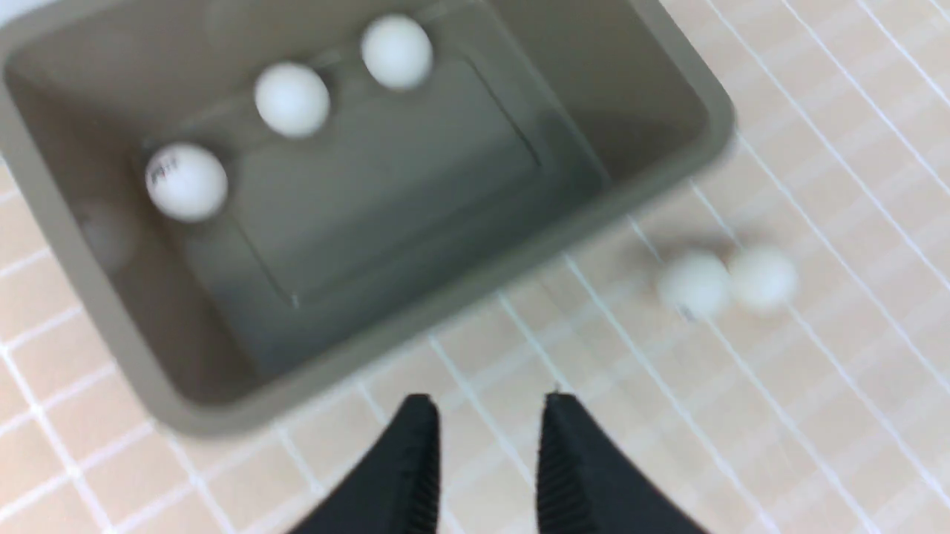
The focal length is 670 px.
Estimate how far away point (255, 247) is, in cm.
36.5
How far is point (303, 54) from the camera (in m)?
0.391
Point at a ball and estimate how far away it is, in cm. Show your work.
Pixel: (397, 45)
Opposite edges: (367, 67), (428, 37)
Size in the image = sqrt((428 - 367)^2 + (67 - 37)^2) = 68 px
Real size ≈ 3.8 cm
Depth = focal length * real size / size in the image = 670 * 3.8 / 68 = 37.4 cm
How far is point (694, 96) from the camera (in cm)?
32.3
